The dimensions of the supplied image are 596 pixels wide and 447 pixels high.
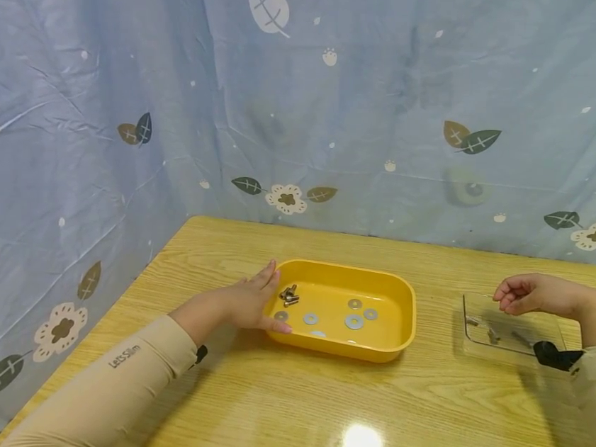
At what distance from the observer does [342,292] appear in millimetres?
605

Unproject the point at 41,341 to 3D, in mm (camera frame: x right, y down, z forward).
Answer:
(-348, 178, 463)

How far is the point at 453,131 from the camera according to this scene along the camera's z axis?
53.4cm

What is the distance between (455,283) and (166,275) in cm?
56.3

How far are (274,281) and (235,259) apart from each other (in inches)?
6.95

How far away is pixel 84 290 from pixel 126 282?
10.1 centimetres

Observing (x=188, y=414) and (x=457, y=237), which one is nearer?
(x=188, y=414)

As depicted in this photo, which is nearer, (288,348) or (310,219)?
(288,348)

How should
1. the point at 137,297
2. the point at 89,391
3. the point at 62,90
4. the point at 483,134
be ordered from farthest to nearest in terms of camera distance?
the point at 137,297
the point at 483,134
the point at 62,90
the point at 89,391

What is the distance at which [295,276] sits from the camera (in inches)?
24.55

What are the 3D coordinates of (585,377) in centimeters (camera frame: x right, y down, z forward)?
(32.6, 19.4, 35.3)

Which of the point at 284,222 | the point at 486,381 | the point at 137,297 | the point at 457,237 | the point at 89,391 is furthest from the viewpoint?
the point at 284,222

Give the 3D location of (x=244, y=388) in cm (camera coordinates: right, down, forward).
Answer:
(-7.6, 26.3, 47.3)

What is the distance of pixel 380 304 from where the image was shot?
57.6 cm

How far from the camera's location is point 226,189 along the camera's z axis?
29.27 inches

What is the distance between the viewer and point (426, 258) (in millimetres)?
678

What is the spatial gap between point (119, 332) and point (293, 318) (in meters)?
0.29

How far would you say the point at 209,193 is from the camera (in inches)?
30.19

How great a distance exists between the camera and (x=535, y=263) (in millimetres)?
661

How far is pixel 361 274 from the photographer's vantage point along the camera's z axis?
62.8 centimetres

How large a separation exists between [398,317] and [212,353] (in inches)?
12.22

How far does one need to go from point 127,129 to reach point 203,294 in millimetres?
351

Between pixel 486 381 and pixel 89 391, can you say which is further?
pixel 486 381
